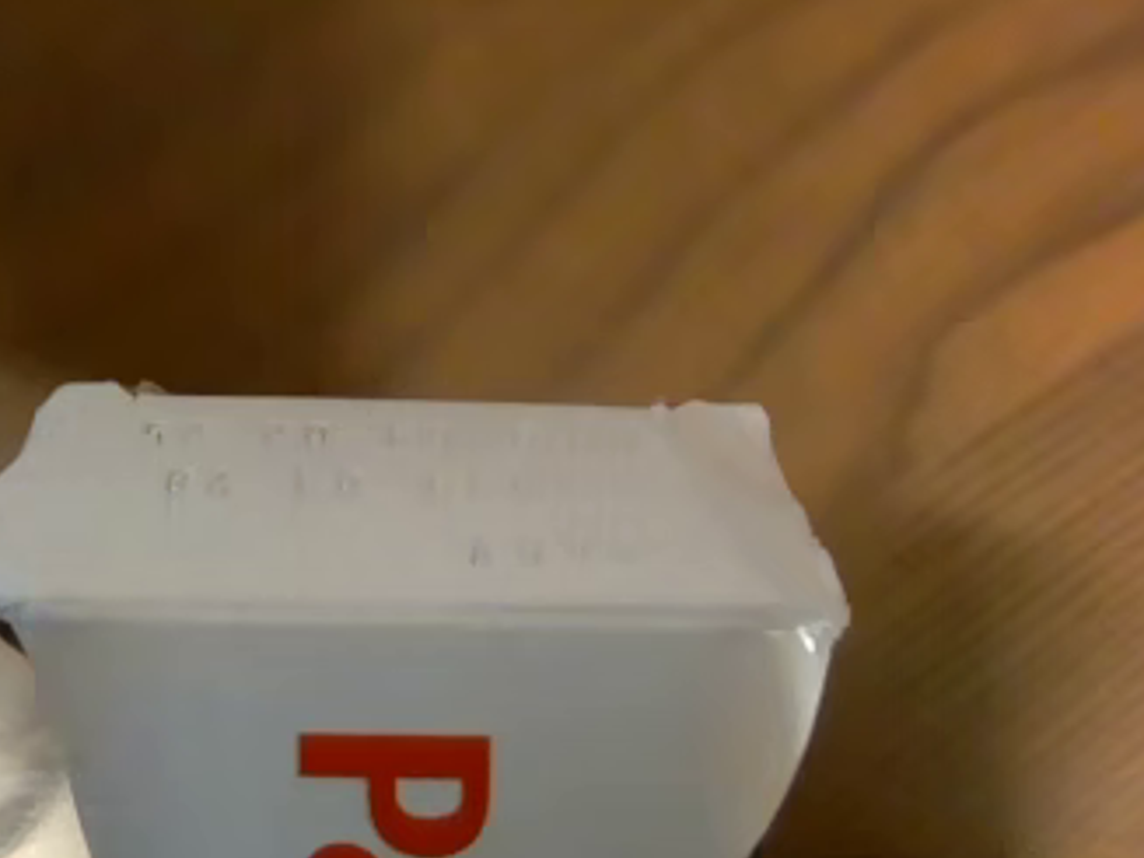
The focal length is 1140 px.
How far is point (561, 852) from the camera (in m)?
0.065
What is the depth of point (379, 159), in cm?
13.5
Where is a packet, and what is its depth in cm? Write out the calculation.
Pixel: (421, 632)
Edge pixels: (72, 757), (789, 780)
Size in the image = √((789 − 72)² + (780 − 757)²) = 717 px
Physical size ≈ 4.0 cm
Distance from the camera = focal length × physical size / size in the image = 1140 × 4.0 / 717 = 6.4 cm
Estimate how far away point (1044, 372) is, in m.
0.170
